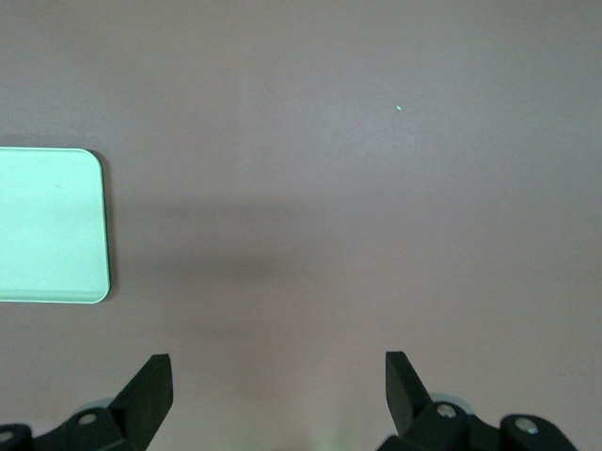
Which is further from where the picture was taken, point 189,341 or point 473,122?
point 189,341

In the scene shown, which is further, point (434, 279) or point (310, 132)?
point (434, 279)

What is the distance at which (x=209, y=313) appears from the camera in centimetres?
64.3

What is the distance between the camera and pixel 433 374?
2.149 ft

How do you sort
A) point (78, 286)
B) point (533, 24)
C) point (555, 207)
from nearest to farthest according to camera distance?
1. point (533, 24)
2. point (555, 207)
3. point (78, 286)

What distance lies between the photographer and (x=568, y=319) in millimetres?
630

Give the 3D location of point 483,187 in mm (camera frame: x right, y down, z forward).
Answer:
(293, -65, 590)

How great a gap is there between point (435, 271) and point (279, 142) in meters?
0.339

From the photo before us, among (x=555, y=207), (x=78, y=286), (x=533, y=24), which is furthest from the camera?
(x=78, y=286)

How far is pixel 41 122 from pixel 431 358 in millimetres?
773

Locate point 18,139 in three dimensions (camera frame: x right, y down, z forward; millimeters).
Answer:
(-468, -144, 592)

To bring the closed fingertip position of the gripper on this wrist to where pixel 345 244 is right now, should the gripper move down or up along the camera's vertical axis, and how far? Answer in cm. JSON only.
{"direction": "up", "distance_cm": 3.0}

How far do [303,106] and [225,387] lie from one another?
0.517m

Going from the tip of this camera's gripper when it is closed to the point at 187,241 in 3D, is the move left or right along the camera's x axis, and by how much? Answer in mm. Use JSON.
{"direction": "left", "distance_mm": 186}

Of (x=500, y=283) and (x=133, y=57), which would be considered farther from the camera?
(x=500, y=283)

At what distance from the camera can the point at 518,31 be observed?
0.545 metres

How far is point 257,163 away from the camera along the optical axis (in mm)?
591

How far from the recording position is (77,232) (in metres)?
0.616

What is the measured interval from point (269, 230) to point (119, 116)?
30.3 centimetres

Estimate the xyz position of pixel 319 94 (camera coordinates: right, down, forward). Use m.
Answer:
(0.025, -0.208, 0.569)

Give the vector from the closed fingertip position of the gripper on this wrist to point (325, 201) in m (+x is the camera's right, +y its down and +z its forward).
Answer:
(0.048, -0.102, 0.437)

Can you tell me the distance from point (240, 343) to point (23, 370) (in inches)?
16.34

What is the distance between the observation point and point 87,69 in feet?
1.868

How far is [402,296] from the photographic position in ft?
2.062

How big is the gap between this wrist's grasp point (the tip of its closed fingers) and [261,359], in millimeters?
529

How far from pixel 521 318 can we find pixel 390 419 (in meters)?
0.300

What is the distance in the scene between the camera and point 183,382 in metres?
0.670
